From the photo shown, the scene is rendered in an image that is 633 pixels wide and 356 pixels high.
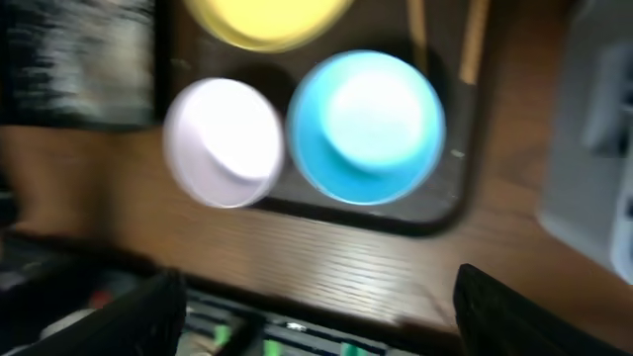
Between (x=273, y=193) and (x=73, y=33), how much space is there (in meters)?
0.329

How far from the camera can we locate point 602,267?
0.826ft

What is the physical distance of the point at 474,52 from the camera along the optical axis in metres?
0.258

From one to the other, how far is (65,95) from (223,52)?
0.799 feet

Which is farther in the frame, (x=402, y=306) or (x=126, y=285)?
(x=126, y=285)

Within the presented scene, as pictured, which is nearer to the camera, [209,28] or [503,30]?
[503,30]

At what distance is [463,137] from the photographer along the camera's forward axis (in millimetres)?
271

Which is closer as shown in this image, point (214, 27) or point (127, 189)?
point (214, 27)

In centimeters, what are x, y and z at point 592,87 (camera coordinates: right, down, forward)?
(17.3, -5.5, 19.7)

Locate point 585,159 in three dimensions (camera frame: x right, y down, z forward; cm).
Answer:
(17.0, -1.0, 19.9)

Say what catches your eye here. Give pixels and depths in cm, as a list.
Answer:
- blue bowl [365,126]: 29.1 cm

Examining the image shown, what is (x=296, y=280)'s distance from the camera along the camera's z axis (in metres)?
0.343

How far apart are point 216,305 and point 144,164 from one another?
0.623 feet

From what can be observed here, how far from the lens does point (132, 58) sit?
36.9 centimetres

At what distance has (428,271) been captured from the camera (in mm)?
296

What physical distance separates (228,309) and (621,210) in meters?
0.357

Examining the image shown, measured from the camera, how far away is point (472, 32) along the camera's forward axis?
0.842ft

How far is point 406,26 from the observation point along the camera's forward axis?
27.3 centimetres
